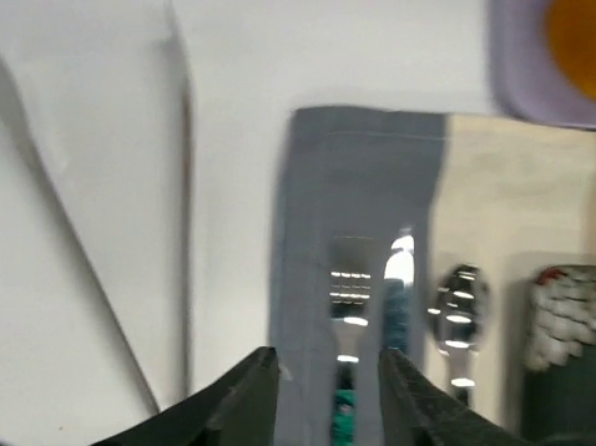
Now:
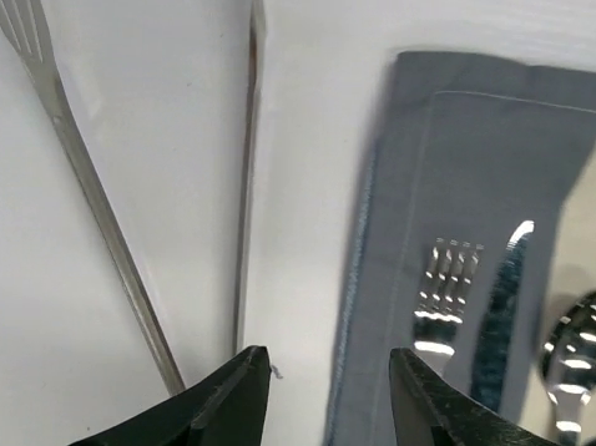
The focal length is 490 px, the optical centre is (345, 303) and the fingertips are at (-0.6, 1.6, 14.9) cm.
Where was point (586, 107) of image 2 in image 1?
[433, 136]
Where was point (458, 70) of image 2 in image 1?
[339, 118]
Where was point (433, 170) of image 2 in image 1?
[329, 188]
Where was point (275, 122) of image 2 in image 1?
[207, 164]
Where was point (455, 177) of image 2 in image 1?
[347, 192]
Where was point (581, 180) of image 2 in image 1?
[439, 187]
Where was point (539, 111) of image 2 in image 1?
[401, 141]
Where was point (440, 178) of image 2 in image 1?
[336, 194]
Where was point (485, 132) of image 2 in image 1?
[364, 159]
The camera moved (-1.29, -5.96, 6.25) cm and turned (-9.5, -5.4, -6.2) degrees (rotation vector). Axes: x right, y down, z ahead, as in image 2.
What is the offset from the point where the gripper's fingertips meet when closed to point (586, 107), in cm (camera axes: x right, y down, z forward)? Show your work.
Same point in image 1: (433, 136)
Lens distortion: small
Without the rotation = (433, 136) rotated by (9.5, 5.4, 6.2) degrees = (514, 48)
Disparity in x = 514 - 586 = -72 px
Pixels from centre = 514 - 345 = 169 px
Depth = (focal length * move right - pixels from centre * move ahead) / disparity = (490 * (-1.29) - 169 * 6.25) / (-72) = (-632.1 - 1056.25) / (-72) = -1688.35 / (-72) = 23.4 cm
Right of the camera: about 11.7 cm
Down from the camera: about -9.5 cm
Offset = (right, down, depth) - fingertips = (11.7, -9.5, 23.4) - (-0.6, 1.6, 14.9) = (12.3, -11.1, 8.5) cm
Is that point where the fingertips would close? no
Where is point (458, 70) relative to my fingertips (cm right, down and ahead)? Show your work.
Same point in image 1: (339, 118)
Lens distortion: small
Without the rotation = (339, 118) rotated by (9.5, 5.4, 6.2) degrees = (413, 20)
Disparity in y = 20 - 70 = -50 px
Pixels from centre = 20 - 303 = -283 px
Depth = (focal length * move down - pixels from centre * move ahead) / disparity = (490 * (-5.96) - (-283) * 6.25) / (-50) = (-2920.4 - (-1768.75)) / (-50) = -1151.65 / (-50) = 23.0 cm
Right of the camera: about 5.4 cm
Down from the camera: about -11.1 cm
Offset = (right, down, depth) - fingertips = (5.4, -11.1, 23.0) - (-0.6, 1.6, 14.9) = (6.0, -12.7, 8.1) cm
Is that point where the fingertips would close? no
